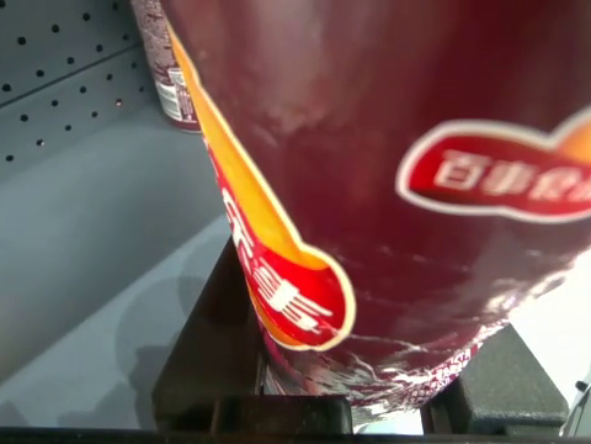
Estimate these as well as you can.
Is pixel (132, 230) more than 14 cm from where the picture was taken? Yes
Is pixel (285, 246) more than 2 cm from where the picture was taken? Yes
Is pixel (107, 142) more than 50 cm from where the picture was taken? No
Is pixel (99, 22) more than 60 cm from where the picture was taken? No
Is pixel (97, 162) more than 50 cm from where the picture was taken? No
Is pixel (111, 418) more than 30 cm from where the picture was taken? No
